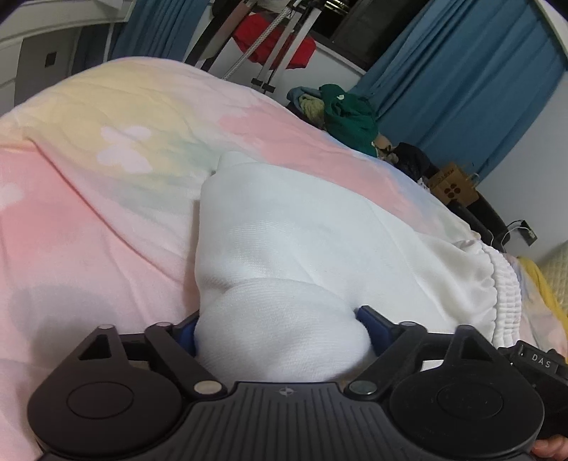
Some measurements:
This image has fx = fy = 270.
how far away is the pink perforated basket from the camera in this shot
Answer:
There isn't a pink perforated basket in this view.
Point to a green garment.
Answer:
(350, 114)
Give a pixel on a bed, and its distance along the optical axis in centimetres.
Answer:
(89, 213), 14.8 cm
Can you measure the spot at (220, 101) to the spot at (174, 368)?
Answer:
about 39.9 cm
